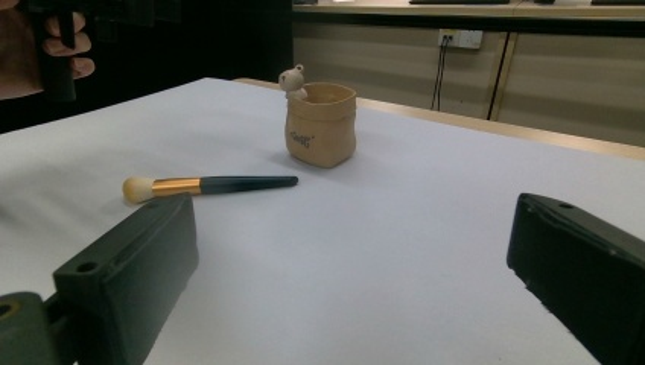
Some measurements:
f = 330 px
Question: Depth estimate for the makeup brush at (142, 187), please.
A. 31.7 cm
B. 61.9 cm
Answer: A

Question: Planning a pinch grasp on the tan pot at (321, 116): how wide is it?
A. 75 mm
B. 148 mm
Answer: A

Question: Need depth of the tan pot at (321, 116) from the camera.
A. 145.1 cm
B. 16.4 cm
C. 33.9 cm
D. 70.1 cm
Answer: C

